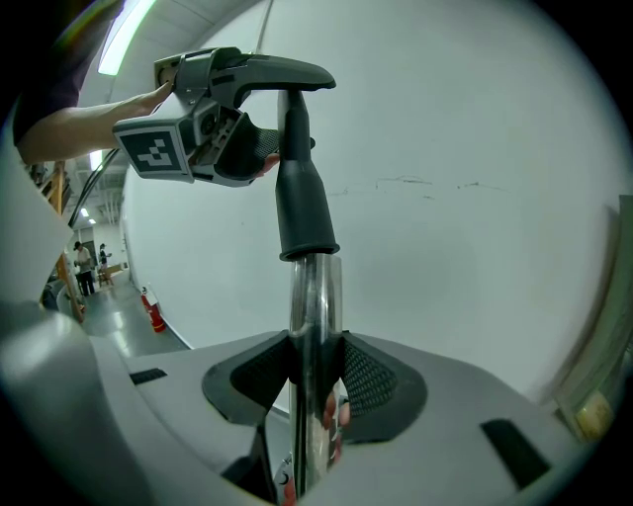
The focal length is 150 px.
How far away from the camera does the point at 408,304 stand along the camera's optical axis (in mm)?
239

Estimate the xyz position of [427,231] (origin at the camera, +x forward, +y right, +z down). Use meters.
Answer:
(0.208, 0.179, -0.035)

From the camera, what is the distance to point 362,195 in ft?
0.766

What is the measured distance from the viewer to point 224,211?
346 millimetres

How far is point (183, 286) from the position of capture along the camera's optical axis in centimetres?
47.6

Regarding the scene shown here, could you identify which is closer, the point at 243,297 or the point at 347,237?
the point at 347,237

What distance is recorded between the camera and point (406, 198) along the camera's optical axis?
0.210 m

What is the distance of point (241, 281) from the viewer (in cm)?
34.9

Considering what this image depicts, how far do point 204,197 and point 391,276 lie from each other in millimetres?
525

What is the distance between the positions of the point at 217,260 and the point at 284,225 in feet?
1.236

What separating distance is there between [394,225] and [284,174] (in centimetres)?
19.5

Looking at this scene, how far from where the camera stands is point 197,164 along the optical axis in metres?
0.107

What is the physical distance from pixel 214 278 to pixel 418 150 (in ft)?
1.844

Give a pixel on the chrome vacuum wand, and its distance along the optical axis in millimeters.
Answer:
[314,327], 88 millimeters

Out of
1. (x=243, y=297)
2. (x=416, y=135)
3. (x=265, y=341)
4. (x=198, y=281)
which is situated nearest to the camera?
(x=265, y=341)

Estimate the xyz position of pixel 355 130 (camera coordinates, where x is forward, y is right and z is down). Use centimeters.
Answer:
(21.0, 6.6, -21.1)

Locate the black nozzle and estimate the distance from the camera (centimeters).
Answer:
(302, 198), 9.8 centimeters

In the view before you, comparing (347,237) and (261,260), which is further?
(261,260)

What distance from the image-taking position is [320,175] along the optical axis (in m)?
0.249
